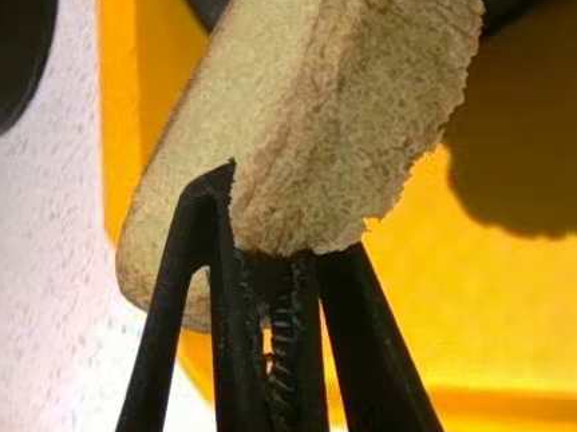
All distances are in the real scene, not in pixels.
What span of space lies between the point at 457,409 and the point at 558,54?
0.095 m

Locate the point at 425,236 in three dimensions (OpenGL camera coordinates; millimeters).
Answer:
(37, -6, -252)

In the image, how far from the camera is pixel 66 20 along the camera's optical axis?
0.384 meters

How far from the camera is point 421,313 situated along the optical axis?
251 millimetres

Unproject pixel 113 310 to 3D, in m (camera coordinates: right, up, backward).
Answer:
(-0.074, -0.039, -0.352)

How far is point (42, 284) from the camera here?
391mm

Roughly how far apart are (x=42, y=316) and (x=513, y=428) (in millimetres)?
240

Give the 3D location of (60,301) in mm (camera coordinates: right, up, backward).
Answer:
(-104, -39, -380)

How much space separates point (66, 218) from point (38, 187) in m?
0.029

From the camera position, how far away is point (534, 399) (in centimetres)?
22.5

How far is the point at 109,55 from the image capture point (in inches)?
12.60

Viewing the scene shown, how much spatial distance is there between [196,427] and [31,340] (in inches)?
5.19

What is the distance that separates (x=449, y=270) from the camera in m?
0.246

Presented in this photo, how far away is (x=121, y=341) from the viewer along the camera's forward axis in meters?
0.345

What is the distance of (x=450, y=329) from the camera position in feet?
0.803

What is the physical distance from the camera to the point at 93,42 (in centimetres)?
36.9
